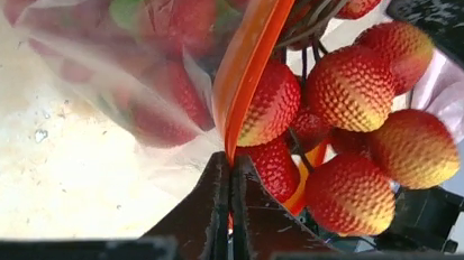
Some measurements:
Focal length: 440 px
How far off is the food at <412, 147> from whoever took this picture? 177 millimeters
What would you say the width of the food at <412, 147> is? 33 millimeters
